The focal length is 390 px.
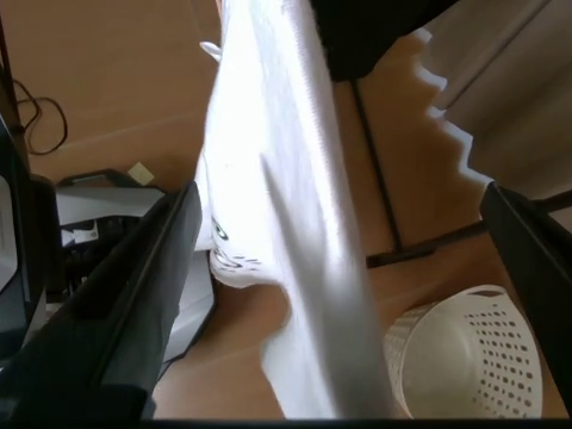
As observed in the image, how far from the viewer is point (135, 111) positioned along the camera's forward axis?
138.1 cm

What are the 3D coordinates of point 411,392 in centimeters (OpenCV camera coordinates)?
(41.1, 58.2, 121.5)

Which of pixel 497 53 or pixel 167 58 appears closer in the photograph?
pixel 497 53

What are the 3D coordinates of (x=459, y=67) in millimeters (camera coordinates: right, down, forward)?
(606, -515, 1289)

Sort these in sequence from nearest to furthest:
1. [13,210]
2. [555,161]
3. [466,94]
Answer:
[13,210] < [555,161] < [466,94]

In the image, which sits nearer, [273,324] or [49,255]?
[49,255]

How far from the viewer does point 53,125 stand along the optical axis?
135.8 cm

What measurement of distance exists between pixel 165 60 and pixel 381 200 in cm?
94.1

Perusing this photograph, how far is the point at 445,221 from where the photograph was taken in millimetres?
1355

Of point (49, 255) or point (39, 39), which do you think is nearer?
point (49, 255)

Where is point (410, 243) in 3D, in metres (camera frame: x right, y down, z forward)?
(0.443, 0.104, 1.333)

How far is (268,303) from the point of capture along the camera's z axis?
1270 mm

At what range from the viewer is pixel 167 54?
142.7 centimetres

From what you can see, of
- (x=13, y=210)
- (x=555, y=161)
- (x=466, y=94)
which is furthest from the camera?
(x=466, y=94)

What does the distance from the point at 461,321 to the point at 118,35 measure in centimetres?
157.2

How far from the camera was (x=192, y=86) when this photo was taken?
4.625 feet

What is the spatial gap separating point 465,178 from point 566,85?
1.710 feet

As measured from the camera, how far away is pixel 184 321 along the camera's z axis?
991 millimetres

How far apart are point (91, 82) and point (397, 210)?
3.869 ft

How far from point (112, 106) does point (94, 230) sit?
1.724ft

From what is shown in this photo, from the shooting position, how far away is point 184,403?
1196 mm

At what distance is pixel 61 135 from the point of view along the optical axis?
1.35 m

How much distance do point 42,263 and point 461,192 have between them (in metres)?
1.32
